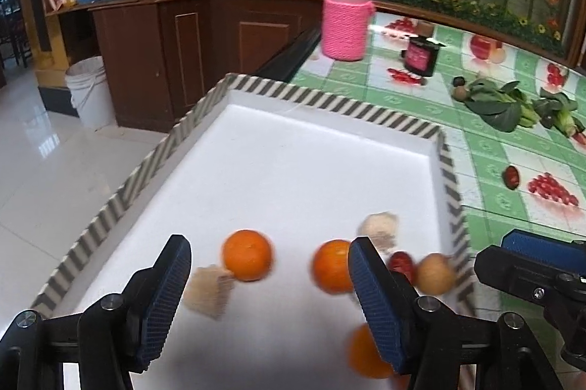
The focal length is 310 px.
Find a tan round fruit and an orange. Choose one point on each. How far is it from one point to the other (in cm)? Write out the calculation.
Tan round fruit: at (433, 272), depth ~ 16.6 cm
Orange: at (245, 252), depth ~ 16.9 cm
Offset across the image ~ 11.6 cm
Depth offset = 16.9 - 16.6 = 0.3 cm
Distance = sqrt(offset across the image**2 + depth offset**2) = sqrt(11.6**2 + 0.3**2) = 11.6 cm
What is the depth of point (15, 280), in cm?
86.6
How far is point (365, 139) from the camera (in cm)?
29.7
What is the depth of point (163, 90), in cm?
144.2
